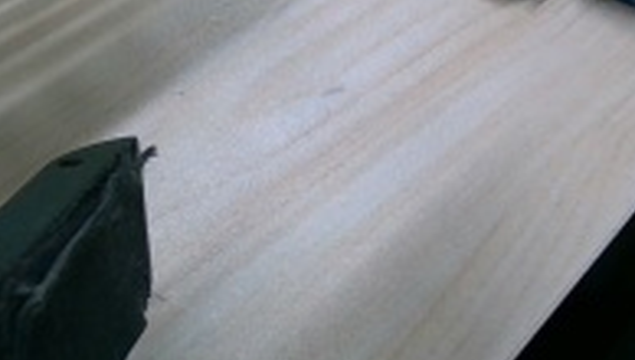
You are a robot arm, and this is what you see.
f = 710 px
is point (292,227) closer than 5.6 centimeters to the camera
no
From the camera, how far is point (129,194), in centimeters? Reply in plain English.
The camera is separated from point (129,194) by 9.0 centimeters.
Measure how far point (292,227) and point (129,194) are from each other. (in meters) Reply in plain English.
Taking depth into account, point (292,227) and point (129,194) are 0.043 meters apart.
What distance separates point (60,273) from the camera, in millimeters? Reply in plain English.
Point (60,273) lies at roughly 71 millimeters from the camera.
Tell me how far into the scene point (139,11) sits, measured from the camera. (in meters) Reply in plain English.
Point (139,11) has a depth from the camera of 0.143 meters.
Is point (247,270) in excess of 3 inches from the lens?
yes
